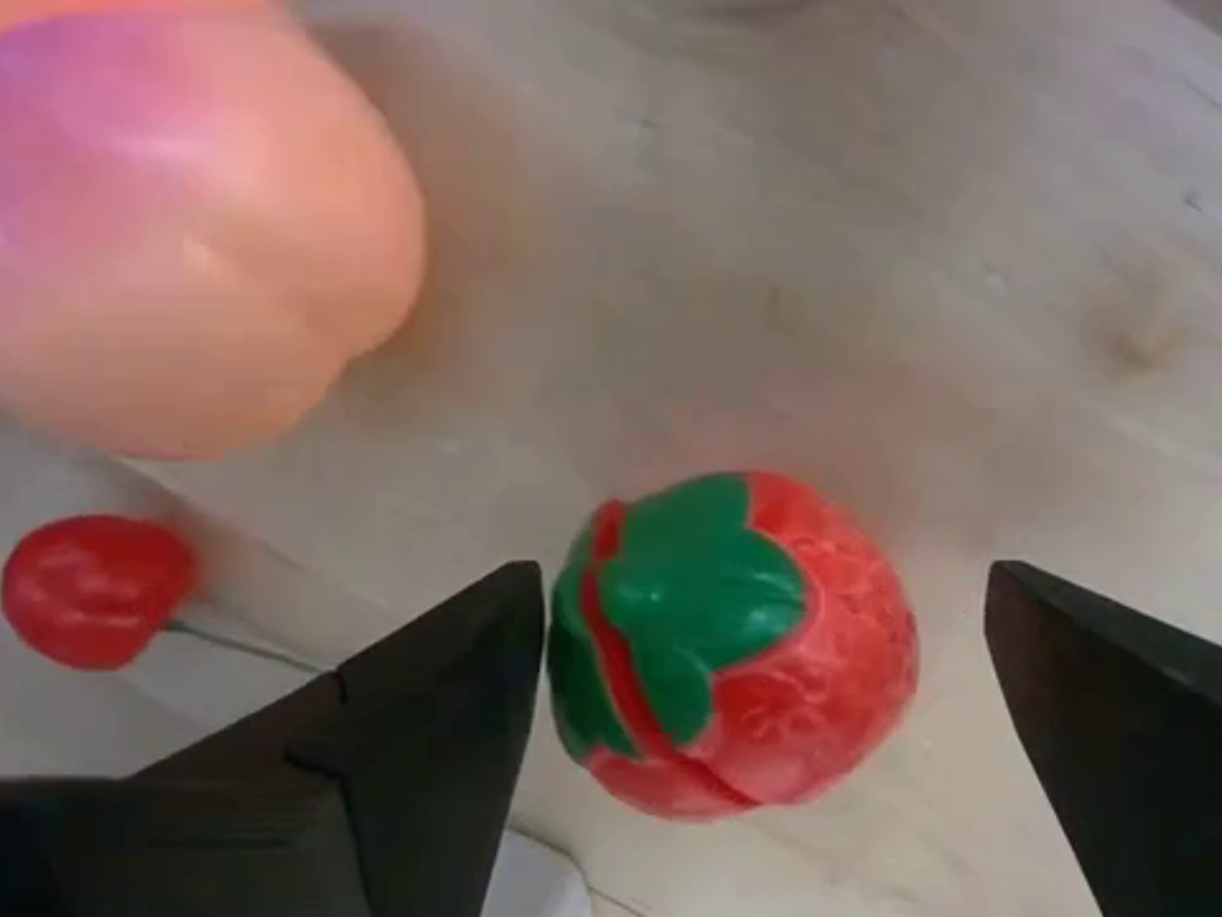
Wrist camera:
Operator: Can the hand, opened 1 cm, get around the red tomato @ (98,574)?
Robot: Nope
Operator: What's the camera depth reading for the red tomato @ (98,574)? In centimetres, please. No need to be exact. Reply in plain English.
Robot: It's 13 cm away.
